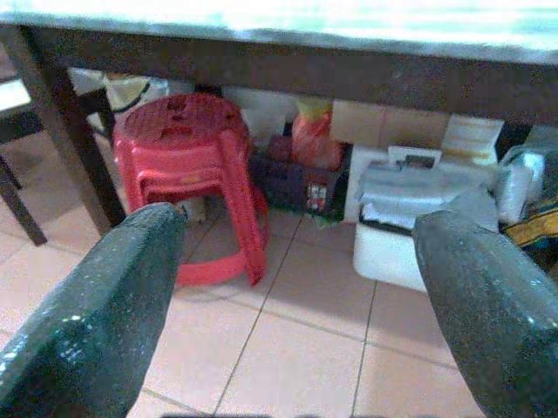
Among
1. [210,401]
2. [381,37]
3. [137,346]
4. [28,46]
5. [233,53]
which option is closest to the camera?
[137,346]

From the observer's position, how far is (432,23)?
42.5 cm

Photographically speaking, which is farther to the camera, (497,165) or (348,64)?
(497,165)

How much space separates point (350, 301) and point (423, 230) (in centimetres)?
89.4

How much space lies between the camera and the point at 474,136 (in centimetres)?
92.2

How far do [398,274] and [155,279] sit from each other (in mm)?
942

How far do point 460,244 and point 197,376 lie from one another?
0.86 m

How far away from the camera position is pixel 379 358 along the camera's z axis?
828 millimetres

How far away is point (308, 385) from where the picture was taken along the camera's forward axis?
2.587 feet

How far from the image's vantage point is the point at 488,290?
2.68 inches

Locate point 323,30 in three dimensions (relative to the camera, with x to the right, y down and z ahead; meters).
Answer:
(0.052, -0.202, 0.419)

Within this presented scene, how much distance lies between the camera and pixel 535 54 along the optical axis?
367 mm

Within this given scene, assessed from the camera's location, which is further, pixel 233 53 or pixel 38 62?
pixel 38 62

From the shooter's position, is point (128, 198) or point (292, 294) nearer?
point (128, 198)

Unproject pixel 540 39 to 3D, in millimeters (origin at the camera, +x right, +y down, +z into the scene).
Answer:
(265, -165, 363)

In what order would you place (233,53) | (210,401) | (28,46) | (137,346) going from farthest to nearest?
1. (210,401)
2. (28,46)
3. (233,53)
4. (137,346)

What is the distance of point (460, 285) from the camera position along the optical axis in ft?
0.26

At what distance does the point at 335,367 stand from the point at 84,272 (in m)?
0.85

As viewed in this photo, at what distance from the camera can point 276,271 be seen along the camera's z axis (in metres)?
1.02

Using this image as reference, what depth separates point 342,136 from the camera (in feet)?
3.33

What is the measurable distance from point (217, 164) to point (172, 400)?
0.53m

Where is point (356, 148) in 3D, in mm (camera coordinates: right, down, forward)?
(220, -153, 1011)

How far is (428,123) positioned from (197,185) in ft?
1.98
